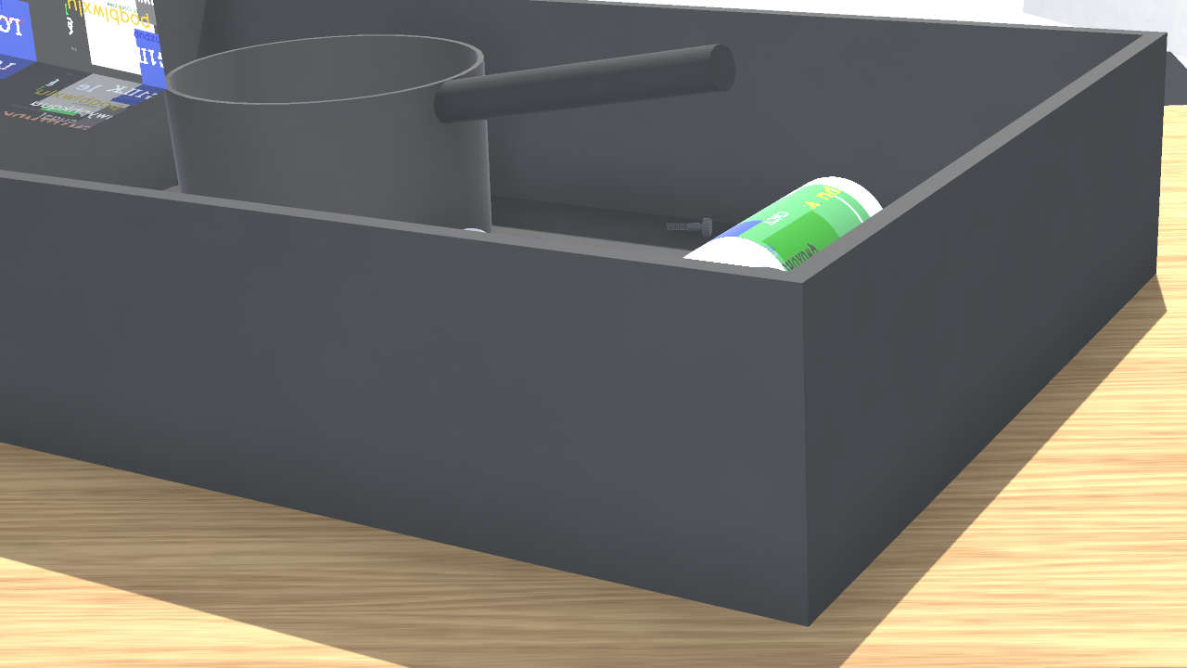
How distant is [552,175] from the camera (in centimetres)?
112.7

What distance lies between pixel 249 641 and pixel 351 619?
0.035 metres

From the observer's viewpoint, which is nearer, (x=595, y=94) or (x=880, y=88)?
(x=595, y=94)

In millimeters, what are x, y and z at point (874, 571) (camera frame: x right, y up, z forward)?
(98, -83, 683)

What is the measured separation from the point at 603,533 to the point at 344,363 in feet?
0.387

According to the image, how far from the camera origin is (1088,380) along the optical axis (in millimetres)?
839

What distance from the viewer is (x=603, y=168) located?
1107 mm

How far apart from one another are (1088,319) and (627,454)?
0.992 feet

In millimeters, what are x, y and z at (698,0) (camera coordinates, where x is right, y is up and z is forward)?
(225, 713, 4187)

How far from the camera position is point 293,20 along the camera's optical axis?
1.190 m

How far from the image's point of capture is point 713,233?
3.475 ft

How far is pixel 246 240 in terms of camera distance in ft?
2.380

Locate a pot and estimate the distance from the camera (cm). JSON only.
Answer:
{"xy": [387, 134], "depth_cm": 97.9}

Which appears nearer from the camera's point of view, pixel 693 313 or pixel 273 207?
pixel 693 313

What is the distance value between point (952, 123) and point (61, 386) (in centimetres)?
45.8

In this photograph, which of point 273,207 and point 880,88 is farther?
point 880,88

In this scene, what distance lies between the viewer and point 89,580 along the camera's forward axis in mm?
710

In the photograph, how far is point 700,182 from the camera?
3.531ft
